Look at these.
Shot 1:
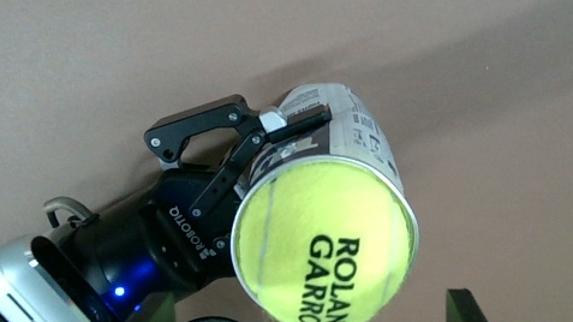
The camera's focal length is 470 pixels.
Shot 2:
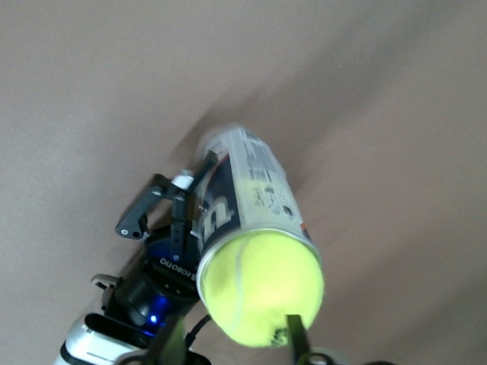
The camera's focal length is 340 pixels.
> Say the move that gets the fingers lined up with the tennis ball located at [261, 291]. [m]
For a straight-on approach to the tennis ball located at [261, 291], shift the end effector 0.014m right and 0.015m up.
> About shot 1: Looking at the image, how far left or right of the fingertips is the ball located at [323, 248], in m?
The arm's lateral step to align the jaws with the ball located at [323, 248] is 0.004m right.
